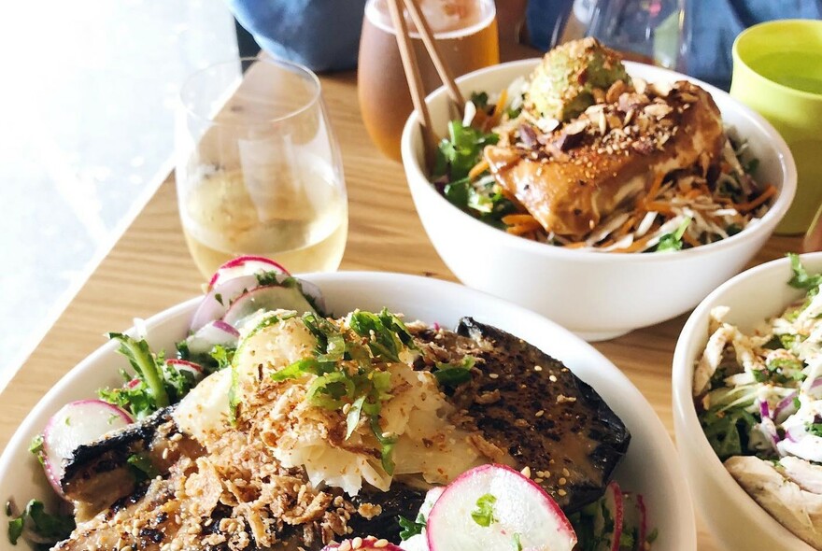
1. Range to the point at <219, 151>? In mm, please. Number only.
521
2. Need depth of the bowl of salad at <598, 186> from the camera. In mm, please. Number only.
522
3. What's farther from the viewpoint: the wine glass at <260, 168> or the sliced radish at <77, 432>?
wine glass
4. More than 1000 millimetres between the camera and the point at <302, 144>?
no
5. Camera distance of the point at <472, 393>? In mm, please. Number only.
421
